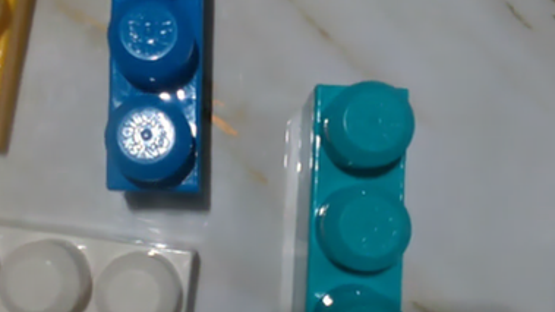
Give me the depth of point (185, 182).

Approx. 0.22 m

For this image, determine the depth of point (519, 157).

Approx. 0.27 m

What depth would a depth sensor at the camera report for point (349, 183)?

Approx. 0.22 m

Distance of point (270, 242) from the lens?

Approx. 0.26 m

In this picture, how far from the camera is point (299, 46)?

Approx. 0.27 m

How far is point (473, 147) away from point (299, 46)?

Approx. 0.08 m

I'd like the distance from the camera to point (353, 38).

Approx. 0.27 m

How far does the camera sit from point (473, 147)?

Approx. 0.27 m

